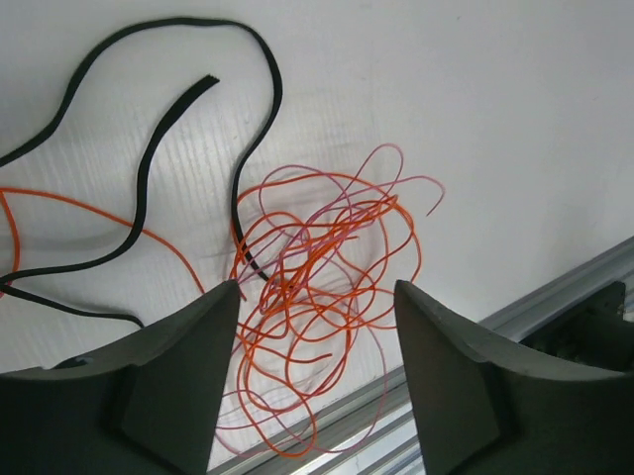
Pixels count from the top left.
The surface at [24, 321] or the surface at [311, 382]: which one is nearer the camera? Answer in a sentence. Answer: Looking at the surface at [24, 321] and the surface at [311, 382], what sits nearer the lens is the surface at [24, 321].
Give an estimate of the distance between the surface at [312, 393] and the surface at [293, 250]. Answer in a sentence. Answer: The estimated distance from the surface at [293, 250] to the surface at [312, 393] is 10.5 centimeters.
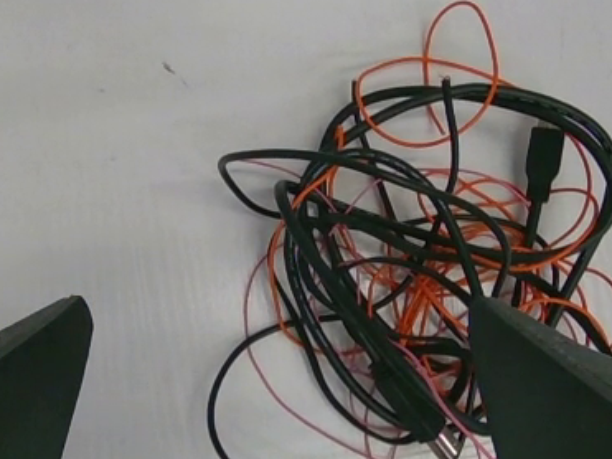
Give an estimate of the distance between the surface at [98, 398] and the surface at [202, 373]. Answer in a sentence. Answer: The estimated distance from the surface at [202, 373] to the surface at [98, 398] is 4.7 centimeters.
